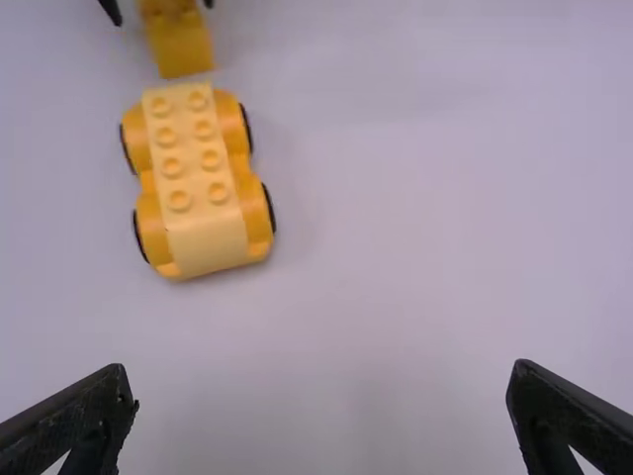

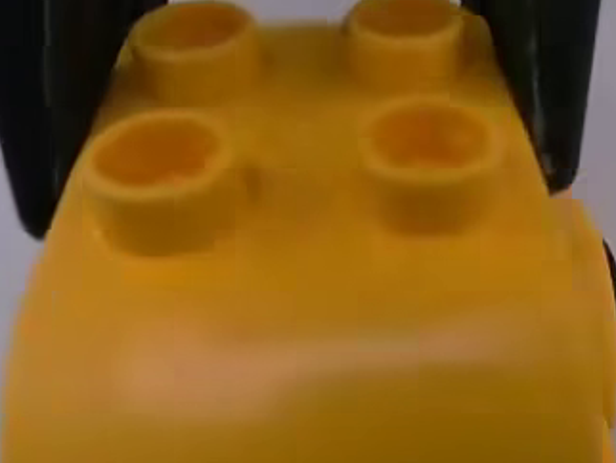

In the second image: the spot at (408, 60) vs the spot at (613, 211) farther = spot at (613, 211)
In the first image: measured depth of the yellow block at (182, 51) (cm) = 22
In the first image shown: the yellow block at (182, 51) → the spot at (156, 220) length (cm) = 11
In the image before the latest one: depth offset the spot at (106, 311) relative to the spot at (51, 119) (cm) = -3
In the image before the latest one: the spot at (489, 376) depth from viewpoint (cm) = 19
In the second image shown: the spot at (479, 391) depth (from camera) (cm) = 4
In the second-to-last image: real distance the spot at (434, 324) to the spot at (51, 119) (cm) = 23
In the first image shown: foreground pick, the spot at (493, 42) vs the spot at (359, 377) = spot at (359, 377)
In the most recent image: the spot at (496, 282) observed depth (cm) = 4
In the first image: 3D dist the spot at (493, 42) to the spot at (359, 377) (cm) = 24
